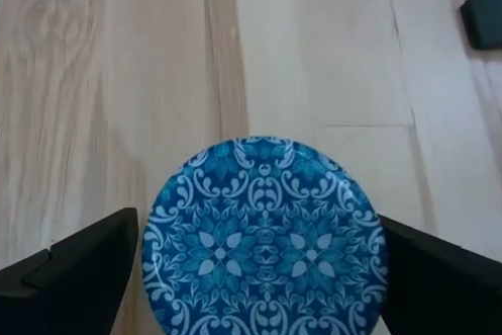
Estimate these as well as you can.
(1) camera to the blue patterned candle stick holder at 266,240 distance pls
Answer in cm.
Solution: 8.6 centimeters
